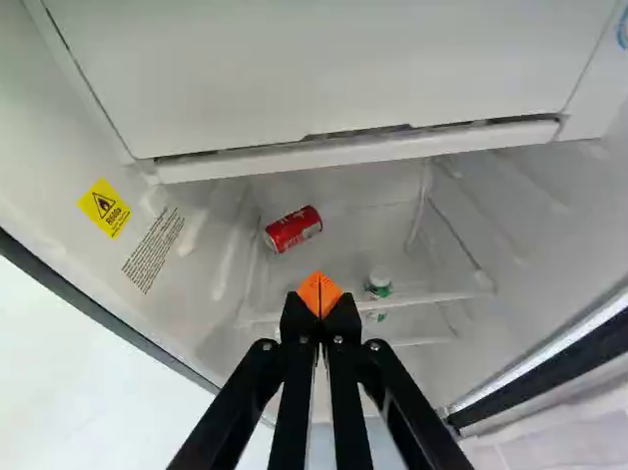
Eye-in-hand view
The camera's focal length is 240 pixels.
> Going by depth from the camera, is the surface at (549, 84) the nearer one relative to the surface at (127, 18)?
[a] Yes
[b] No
[b]
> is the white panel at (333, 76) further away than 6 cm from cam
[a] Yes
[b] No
[a]
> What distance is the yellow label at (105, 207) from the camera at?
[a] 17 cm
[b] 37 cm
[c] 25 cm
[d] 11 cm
[a]
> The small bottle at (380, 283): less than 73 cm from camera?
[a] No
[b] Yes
[b]
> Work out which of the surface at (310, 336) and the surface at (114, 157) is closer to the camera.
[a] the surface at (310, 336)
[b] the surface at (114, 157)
[a]
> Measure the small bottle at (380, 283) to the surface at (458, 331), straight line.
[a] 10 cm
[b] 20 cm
[b]
